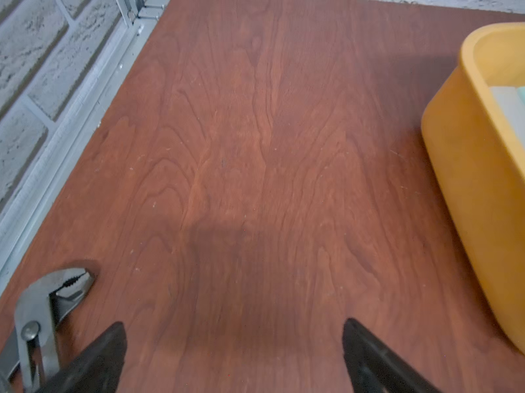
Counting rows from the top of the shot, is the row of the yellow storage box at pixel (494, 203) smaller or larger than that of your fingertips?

Smaller.

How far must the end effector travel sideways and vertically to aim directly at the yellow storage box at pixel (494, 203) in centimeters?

16.8 to the right; 2.0 up

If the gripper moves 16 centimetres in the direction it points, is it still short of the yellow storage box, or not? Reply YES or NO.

NO.

